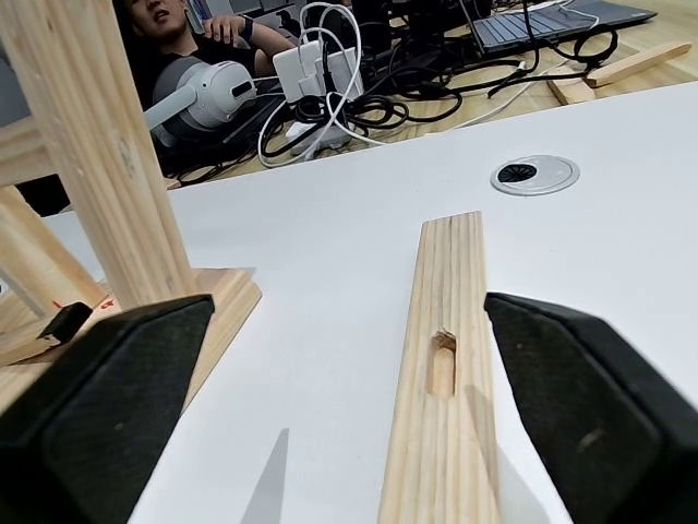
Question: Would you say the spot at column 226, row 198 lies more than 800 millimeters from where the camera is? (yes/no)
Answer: no

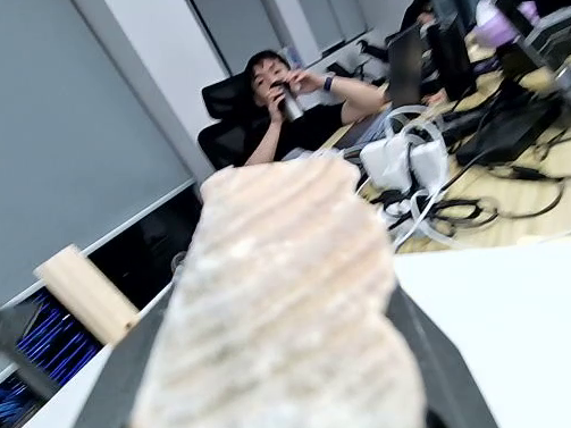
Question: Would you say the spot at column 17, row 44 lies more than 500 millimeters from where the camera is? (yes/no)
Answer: yes

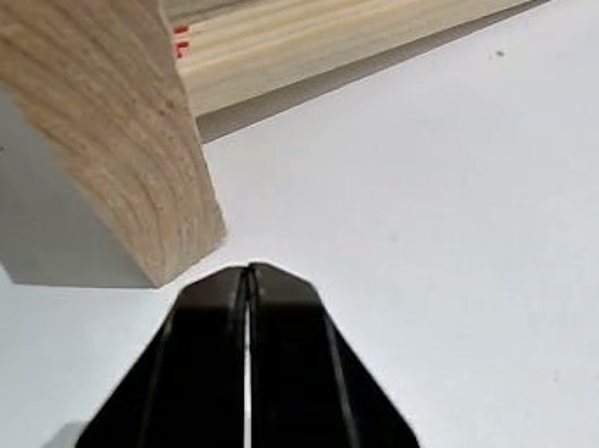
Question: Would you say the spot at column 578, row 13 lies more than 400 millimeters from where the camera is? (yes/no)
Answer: no

